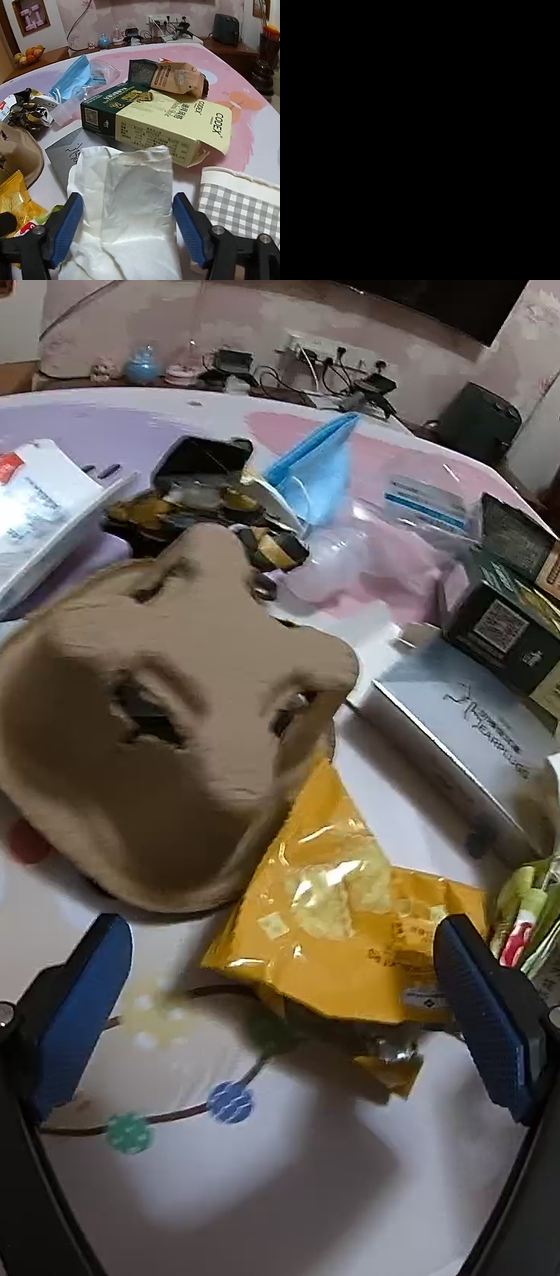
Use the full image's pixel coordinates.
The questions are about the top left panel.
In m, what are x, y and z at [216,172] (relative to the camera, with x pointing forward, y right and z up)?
(0.135, 0.065, -0.026)

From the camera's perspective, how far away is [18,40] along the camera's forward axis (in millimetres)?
1063

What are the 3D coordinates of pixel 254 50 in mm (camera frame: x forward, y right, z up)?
(1287, 1158, 903)

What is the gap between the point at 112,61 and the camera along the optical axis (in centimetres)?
37.1

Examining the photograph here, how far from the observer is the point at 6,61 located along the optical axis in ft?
6.78

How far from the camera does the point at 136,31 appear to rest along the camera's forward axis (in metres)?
1.24

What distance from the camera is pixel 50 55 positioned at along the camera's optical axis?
1090 millimetres

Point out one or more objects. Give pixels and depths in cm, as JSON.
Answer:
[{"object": "crumpled white tissue", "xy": [127, 210], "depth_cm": 10.4}]

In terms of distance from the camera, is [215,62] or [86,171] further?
[215,62]

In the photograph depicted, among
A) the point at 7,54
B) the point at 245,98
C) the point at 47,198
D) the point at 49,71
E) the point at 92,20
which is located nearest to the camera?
the point at 47,198

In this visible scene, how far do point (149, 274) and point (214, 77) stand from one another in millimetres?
322

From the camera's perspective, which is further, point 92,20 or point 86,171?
point 92,20

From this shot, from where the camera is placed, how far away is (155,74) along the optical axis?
0.695 ft

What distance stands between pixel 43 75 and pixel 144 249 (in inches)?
17.77

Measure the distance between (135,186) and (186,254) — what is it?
7.7 cm

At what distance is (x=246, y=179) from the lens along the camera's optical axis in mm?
125

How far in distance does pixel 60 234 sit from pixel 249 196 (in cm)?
13.3

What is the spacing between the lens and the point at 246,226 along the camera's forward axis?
97mm
